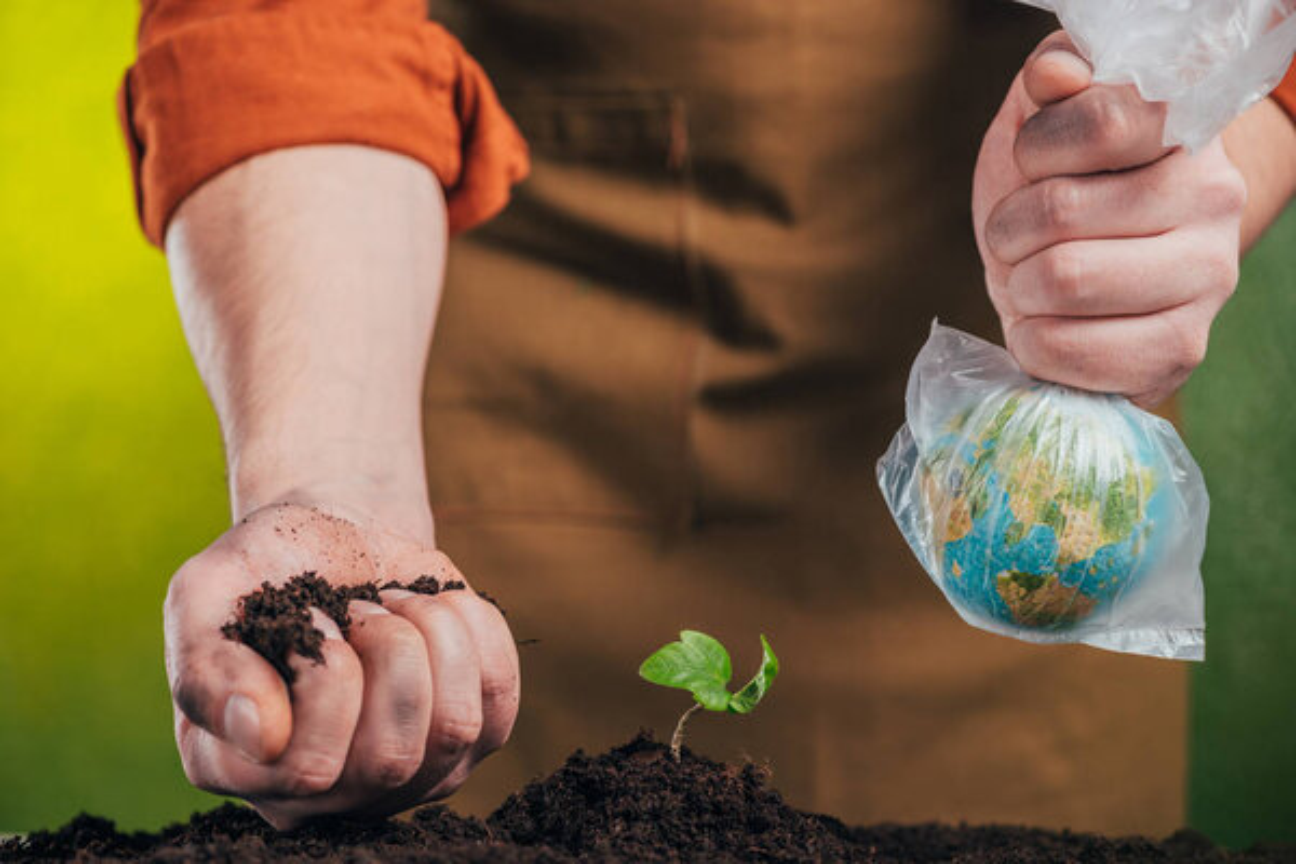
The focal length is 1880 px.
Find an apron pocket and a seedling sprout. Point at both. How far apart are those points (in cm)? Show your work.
Apron pocket: pixel (571, 325), depth ≈ 71.9 cm
Seedling sprout: pixel (707, 677), depth ≈ 49.1 cm
Gap across the image ≈ 11.4 cm
Depth gap = 71.9 − 49.1 = 22.8 cm
Distance = √(gap across the image² + depth gap²) = √(11.4² + 22.8²) = 25.5 cm
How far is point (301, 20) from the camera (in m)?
0.60
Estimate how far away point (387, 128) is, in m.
0.61
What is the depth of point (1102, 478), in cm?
48.4
